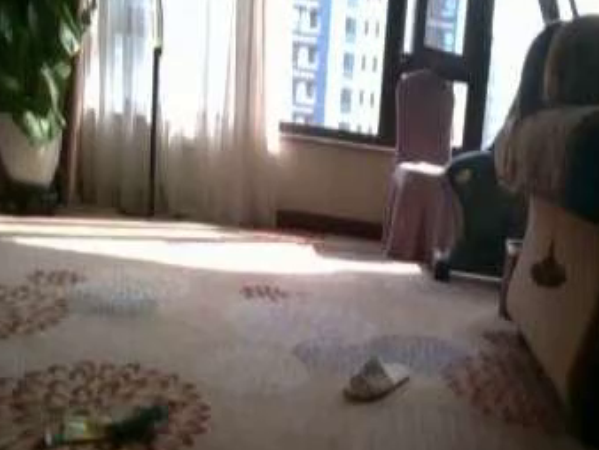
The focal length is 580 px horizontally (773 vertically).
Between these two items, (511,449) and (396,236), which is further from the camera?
(396,236)

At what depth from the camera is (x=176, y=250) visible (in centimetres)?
307.8

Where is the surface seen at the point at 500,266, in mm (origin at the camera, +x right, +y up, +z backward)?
(1092, -165, -3022)

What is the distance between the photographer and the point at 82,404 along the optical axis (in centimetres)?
145.2

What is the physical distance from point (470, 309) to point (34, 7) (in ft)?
8.391

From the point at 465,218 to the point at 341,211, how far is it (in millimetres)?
1118

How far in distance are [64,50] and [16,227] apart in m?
0.776

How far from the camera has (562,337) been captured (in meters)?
1.505

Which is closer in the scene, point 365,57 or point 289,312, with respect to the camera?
point 289,312

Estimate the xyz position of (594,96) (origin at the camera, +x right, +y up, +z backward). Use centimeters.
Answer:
(96.6, 32.3, -180.4)

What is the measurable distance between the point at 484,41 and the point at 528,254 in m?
2.180

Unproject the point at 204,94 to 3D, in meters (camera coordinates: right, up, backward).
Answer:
(-0.590, 0.620, -3.985)

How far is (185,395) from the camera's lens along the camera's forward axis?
59.88 inches

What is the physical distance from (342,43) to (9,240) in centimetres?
220.7

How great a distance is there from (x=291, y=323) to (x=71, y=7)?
2.209m

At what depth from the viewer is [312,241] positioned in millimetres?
3625

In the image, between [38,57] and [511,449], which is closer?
[511,449]

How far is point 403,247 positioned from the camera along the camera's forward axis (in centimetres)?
340.6

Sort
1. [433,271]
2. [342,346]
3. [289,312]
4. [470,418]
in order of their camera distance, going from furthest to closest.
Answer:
1. [433,271]
2. [289,312]
3. [342,346]
4. [470,418]

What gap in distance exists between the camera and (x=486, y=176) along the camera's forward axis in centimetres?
296.2

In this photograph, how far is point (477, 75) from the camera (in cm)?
388.9

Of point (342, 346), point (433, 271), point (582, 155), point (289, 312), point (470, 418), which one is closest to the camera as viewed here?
point (582, 155)

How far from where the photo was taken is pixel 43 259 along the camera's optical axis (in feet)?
8.830
